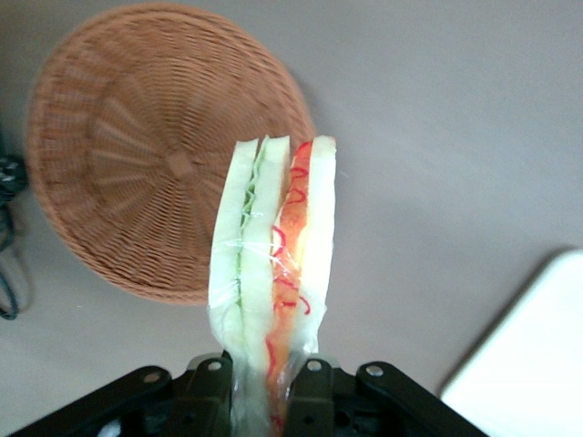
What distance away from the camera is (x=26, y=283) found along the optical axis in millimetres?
457

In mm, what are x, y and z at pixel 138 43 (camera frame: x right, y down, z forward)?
(-147, -170, 332)

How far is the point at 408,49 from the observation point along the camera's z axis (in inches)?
13.62

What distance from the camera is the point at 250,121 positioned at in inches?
14.25

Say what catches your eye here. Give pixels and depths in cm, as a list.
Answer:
- tray (528, 356): 43.1 cm
- sandwich (274, 264): 14.8 cm
- empty basket (138, 174): 39.0 cm

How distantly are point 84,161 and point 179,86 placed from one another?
13.8cm

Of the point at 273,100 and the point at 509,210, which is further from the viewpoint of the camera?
the point at 509,210

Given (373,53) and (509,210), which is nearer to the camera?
(373,53)

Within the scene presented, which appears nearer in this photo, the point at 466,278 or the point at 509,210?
the point at 509,210

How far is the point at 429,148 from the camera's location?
1.220 ft

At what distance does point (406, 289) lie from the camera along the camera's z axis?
42.1 cm

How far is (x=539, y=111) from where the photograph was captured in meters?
0.354

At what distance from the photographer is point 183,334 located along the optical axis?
0.464 meters

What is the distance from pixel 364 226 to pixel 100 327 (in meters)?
0.372

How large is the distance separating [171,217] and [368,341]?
285 millimetres

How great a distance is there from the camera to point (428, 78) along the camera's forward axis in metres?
0.352

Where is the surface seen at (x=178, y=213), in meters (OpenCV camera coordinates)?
(-0.131, -0.011, 0.401)

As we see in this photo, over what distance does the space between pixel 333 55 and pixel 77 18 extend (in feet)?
0.865
